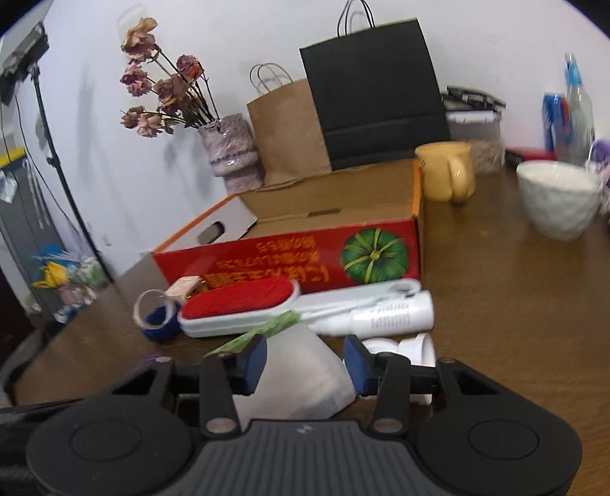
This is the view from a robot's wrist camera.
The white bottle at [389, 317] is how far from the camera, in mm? 191
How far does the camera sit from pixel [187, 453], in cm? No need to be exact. 4
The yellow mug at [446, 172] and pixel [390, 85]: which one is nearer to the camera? yellow mug at [446, 172]
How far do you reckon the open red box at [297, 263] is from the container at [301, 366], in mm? 124
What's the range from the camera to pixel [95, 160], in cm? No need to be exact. 108
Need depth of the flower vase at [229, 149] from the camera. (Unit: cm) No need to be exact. 64
